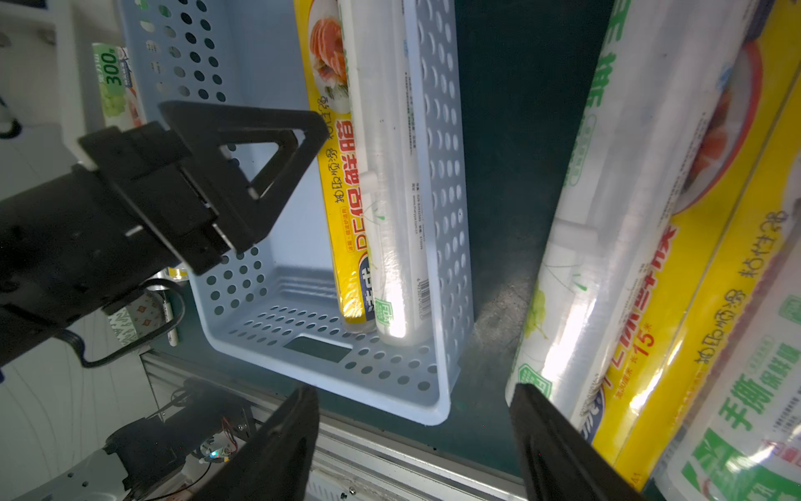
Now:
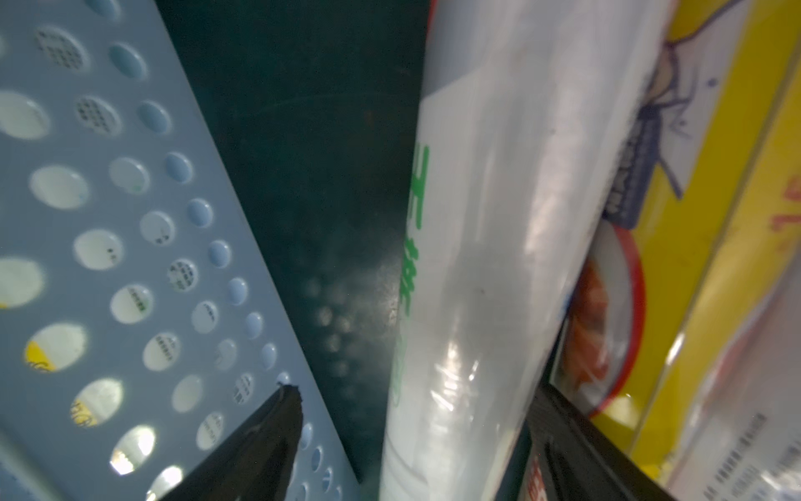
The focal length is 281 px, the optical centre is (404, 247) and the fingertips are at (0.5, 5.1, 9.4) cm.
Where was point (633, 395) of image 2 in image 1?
[742, 164]
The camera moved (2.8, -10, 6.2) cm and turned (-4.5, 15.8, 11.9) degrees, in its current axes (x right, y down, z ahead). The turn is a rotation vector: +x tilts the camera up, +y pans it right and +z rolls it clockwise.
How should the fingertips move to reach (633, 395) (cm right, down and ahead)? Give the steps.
Match in image 1: (742, 164)
Lens distortion: small
Without the rotation = (742, 164) rotated by (4.5, -15.8, -11.9) degrees = (584, 113)
Disparity in y = 113 - 395 = -282 px
Pixels from centre = 113 - 247 = -134 px
Depth = (focal length · move down - pixels from centre · move ahead) / disparity = (281 · (-10) - (-134) · 6.2) / (-282) = (-2810 - (-830.8)) / (-282) = -1979.2 / (-282) = 7.0 cm
Right of the camera ≈ 5.7 cm
Down from the camera ≈ 3.5 cm
Offset = (right, down, depth) - fingertips = (5.7, 3.5, 7.0) - (0.5, 5.1, 9.4) = (5.2, -1.6, -2.4) cm
Between the fingers? no
